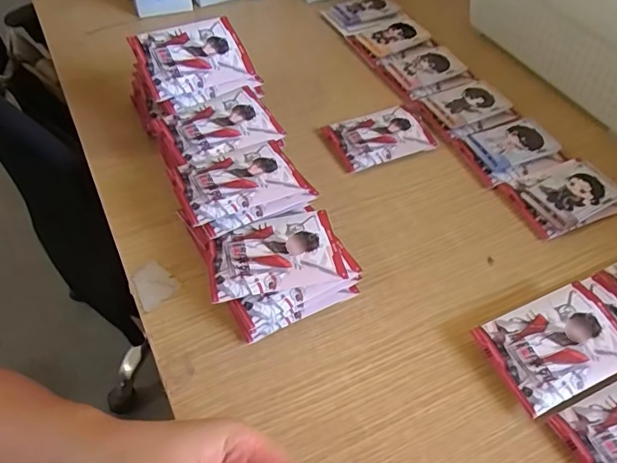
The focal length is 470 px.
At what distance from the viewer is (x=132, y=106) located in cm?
54.0

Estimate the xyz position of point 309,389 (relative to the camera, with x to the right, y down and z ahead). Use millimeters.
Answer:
(1, 117, 337)

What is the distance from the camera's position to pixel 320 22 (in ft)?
2.294

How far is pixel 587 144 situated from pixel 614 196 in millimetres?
118

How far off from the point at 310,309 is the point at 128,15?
0.577 meters

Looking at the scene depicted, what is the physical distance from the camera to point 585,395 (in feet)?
1.102

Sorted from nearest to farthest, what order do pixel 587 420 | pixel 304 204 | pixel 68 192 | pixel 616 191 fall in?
1. pixel 587 420
2. pixel 304 204
3. pixel 616 191
4. pixel 68 192

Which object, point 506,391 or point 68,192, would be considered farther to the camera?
point 68,192

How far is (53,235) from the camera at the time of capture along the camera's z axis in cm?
79.7

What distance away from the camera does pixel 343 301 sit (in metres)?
0.386

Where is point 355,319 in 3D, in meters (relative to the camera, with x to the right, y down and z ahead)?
(0.038, 0.072, 0.378)

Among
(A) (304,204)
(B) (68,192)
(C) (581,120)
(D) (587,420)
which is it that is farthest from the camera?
(B) (68,192)

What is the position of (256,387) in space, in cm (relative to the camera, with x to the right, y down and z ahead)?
(-3.8, 11.5, 33.5)

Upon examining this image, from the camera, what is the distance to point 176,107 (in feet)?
1.517

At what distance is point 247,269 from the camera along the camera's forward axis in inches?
13.84

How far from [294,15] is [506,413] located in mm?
606

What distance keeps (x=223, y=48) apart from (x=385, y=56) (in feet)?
0.747

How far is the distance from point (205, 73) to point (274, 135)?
0.306ft

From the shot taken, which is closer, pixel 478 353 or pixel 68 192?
pixel 478 353

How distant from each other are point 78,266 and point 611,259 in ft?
2.656

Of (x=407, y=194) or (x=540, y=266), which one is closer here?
(x=540, y=266)

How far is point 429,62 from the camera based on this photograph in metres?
0.598

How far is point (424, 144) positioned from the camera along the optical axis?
517mm
